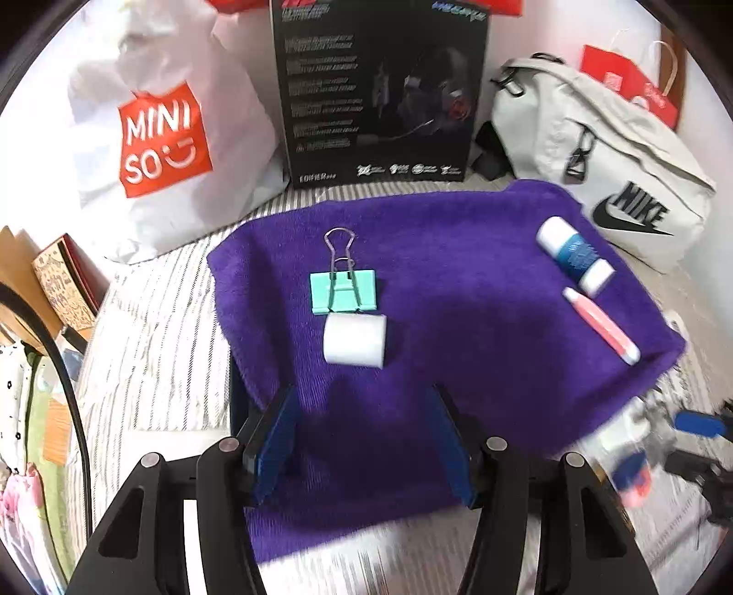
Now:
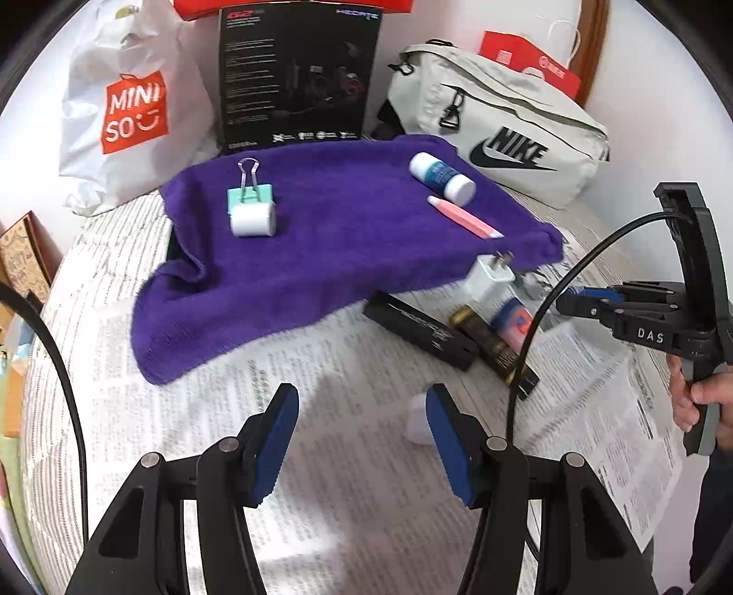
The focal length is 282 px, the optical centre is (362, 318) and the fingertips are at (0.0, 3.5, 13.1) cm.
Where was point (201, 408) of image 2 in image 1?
out of view
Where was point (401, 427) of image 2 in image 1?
out of view
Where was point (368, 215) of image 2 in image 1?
[501, 323]
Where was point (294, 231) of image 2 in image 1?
[410, 352]
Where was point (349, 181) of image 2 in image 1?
[469, 254]
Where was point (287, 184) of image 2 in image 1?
[390, 257]
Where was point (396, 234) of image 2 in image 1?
[538, 357]
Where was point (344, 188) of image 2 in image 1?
[465, 268]
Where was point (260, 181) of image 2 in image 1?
[358, 266]
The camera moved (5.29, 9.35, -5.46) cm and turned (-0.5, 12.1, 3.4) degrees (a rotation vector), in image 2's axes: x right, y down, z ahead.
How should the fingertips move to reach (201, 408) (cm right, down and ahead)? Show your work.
In image 1: out of view, so can't triangulate
Estimated depth ≈ 13.7 cm
Right of the camera ≈ -9.2 cm
Down from the camera ≈ 5.2 cm
From the fingertips = (right, down, depth) - fingertips = (-9.2, 5.2, 13.7) - (0.0, 3.5, 13.1) = (-9.2, 1.7, 0.6) cm
If I closed now, would that point be between the fingertips? no
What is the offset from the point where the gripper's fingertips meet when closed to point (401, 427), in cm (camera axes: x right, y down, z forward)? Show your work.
In image 1: out of view, so can't triangulate
Estimated depth ≈ 14.6 cm
Right of the camera ≈ 2.1 cm
Down from the camera ≈ 6.0 cm
From the fingertips = (right, down, depth) - fingertips = (2.1, 6.0, 14.6) - (0.0, 3.5, 13.1) = (2.1, 2.5, 1.5) cm
If I closed now, would that point be between the fingertips? no
